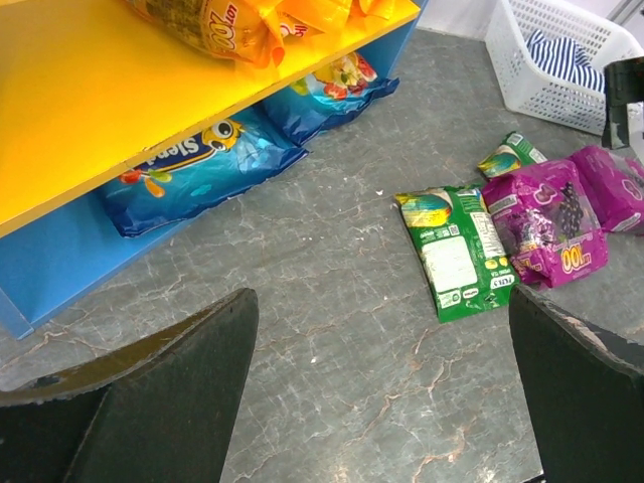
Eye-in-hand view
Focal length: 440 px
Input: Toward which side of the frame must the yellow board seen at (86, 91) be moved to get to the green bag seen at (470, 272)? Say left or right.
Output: right
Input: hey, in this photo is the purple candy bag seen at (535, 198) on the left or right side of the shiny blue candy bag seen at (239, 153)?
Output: right
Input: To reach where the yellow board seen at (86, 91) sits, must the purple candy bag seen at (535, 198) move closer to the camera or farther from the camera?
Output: closer
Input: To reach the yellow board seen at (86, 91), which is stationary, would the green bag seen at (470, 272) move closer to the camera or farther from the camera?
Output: closer
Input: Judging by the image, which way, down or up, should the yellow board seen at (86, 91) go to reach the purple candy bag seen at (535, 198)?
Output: down
